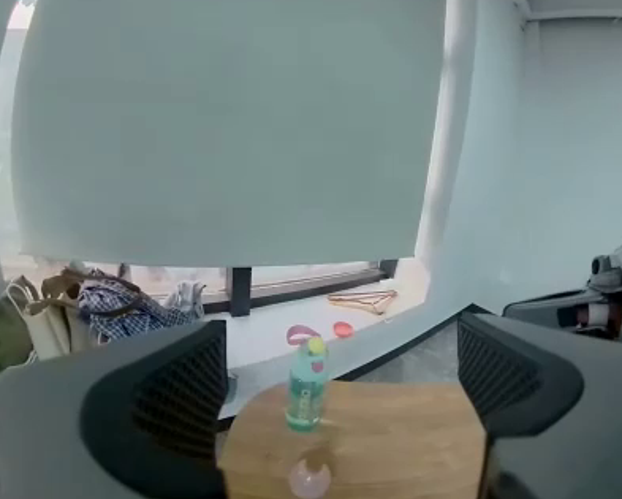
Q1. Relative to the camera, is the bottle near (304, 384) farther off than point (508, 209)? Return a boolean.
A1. false

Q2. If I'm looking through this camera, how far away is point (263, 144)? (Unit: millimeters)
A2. approx. 743 mm

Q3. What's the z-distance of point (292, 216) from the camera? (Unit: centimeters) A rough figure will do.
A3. approx. 89 cm

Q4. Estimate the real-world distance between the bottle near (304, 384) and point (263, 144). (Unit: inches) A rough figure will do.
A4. approx. 27 in

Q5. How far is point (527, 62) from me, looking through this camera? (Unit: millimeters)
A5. approx. 1084 mm

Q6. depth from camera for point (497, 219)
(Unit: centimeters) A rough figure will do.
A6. approx. 154 cm

